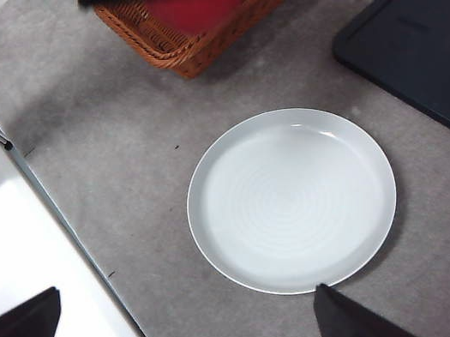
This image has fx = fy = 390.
<question>How wide must the gripper open to fit around the plate at pixel <292, 200>?</question>
<answer>Roughly 18.7 cm.</answer>
<question>Looking at this photo, what's the depth of the tray at pixel <408, 47>?</question>
<answer>Roughly 38.7 cm.</answer>
